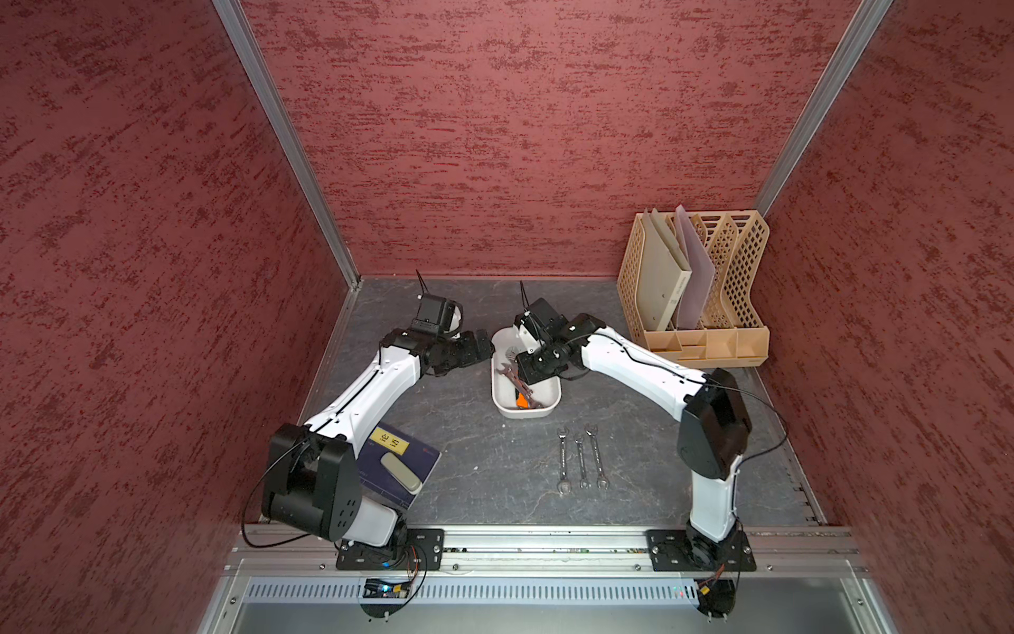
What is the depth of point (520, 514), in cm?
80.1
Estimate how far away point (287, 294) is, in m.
0.924
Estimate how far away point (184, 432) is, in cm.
64.4
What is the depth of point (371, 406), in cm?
49.9
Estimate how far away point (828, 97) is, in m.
0.823
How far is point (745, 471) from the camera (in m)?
0.865
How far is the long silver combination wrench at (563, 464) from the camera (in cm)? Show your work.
Edge pixels: (563, 431), (563, 496)
Actual size ~ 14.1 cm
Size in the image = 496 - 431 = 65 px
Focal length ~ 380 px
Distance from the camera = focal length * actual size / size in the image = 380 * 14.1 / 65 = 82.4 cm
